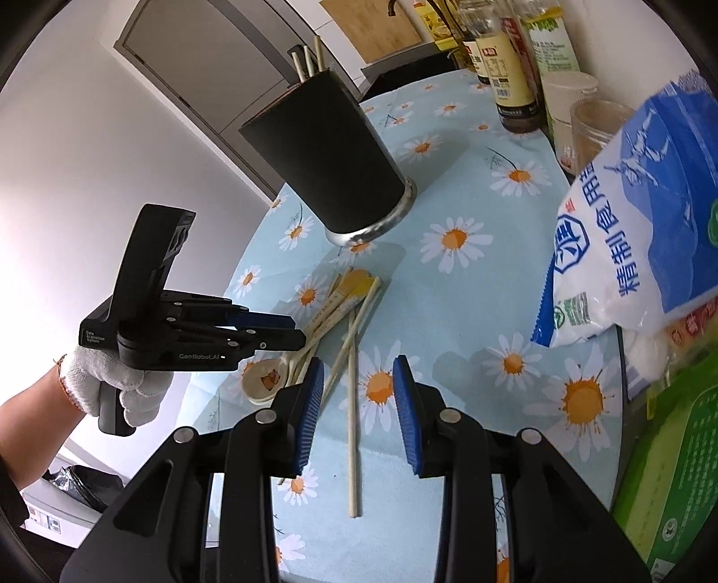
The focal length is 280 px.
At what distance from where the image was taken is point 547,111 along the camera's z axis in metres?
0.180

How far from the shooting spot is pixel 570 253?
128 millimetres

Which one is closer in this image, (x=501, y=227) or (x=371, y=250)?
(x=501, y=227)

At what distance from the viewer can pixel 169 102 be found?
40.73 inches

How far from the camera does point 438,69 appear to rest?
2.361ft

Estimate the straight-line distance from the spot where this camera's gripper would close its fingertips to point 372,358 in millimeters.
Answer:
76

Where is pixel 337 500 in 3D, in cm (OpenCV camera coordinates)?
(-1.3, 14.1, 15.3)

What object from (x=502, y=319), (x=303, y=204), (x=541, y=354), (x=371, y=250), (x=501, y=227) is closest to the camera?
(x=541, y=354)

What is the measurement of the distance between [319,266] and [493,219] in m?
0.185

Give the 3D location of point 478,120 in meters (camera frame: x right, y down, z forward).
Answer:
(0.169, -0.246, 0.299)

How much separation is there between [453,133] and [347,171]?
195mm

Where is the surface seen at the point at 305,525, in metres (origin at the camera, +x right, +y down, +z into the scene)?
(-0.038, 0.170, 0.150)

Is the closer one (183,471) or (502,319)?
(183,471)

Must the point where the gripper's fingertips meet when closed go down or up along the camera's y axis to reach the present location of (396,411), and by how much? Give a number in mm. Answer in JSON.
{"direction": "down", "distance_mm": 39}

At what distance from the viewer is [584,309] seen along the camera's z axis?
0.113 m

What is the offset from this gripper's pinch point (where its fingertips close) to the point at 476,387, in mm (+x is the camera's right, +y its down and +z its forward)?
(72, 19, 22)

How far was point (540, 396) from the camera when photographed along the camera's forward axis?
12.6cm

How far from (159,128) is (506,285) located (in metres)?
1.818

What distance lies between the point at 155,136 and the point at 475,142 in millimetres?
1677

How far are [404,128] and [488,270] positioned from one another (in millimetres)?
328

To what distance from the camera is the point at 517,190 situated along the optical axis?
0.206 metres

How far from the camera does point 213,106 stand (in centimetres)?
110.9

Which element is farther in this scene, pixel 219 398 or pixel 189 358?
pixel 219 398

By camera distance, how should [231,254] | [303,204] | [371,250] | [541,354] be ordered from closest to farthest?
1. [541,354]
2. [371,250]
3. [303,204]
4. [231,254]

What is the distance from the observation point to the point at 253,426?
0.072 metres

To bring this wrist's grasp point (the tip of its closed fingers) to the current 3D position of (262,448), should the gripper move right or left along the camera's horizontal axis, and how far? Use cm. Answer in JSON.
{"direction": "left", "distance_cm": 2.8}

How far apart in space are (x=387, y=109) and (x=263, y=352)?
1.750 feet
